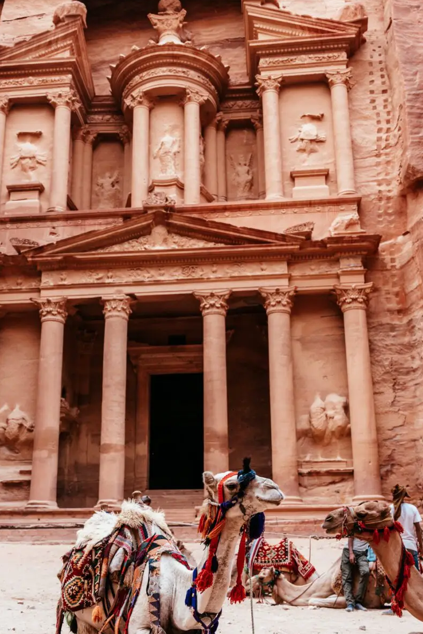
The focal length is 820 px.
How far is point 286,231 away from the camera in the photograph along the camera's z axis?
2033 centimetres

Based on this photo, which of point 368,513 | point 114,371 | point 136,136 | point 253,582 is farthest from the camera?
point 136,136

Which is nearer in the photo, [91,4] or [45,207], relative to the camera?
[45,207]

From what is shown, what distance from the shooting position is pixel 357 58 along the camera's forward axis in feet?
78.6

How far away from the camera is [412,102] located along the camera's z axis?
69.2 ft

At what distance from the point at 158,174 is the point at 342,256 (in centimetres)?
603

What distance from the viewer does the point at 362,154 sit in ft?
74.8

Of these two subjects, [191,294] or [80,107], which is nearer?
[191,294]

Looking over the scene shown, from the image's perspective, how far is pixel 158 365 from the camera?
74.1 feet

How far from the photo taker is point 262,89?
76.8 feet

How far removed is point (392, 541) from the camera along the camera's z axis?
6.39 meters

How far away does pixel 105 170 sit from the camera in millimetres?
25472

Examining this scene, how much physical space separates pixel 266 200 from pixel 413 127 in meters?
4.05

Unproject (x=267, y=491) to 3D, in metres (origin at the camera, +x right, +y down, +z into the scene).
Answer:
(0.35, 1.08, 5.07)

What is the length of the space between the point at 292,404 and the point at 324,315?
2.71 metres

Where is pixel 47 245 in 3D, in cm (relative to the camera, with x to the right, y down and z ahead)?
(-412, -180, 2042)

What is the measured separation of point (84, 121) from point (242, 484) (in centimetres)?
2168

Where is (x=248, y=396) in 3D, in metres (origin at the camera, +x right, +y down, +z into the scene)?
(0.99, 2.14, 22.12)

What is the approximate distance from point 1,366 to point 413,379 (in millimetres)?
10223

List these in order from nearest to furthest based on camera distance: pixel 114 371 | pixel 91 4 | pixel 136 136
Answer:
pixel 114 371, pixel 136 136, pixel 91 4

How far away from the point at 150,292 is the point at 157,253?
3.22 ft

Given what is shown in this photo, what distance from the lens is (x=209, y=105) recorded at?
23879mm

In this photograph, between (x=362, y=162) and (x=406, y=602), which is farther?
(x=362, y=162)
